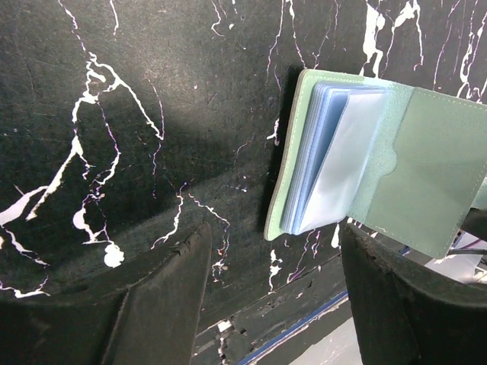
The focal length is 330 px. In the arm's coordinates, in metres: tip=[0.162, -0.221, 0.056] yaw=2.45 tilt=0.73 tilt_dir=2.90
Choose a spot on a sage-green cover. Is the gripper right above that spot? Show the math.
Sage-green cover: at (441, 132)
Spot straight below the gripper: (226, 185)
Gap right in the image ≈ 0.117 m
Gap up in the image ≈ 0.017 m
Image right, in the arm's axes = (cos(yaw), sin(yaw)) = (cos(2.45), sin(2.45)) = (-0.770, 0.638)
Image up, in the arm's axes = (-sin(yaw), cos(yaw)) = (-0.638, -0.770)
Move = gap right × image right + gap up × image up = 0.117 × (-0.770, 0.638) + 0.017 × (-0.638, -0.770) = (-0.101, 0.062) m
Goal = tip + move = (0.162, -0.221) + (-0.101, 0.062) = (0.061, -0.159) m
Length of the move = √((-0.101)² + 0.062²) = 0.119 m
Lined up (within 0.02 m)? 0.119 ≥ 0.02, so no
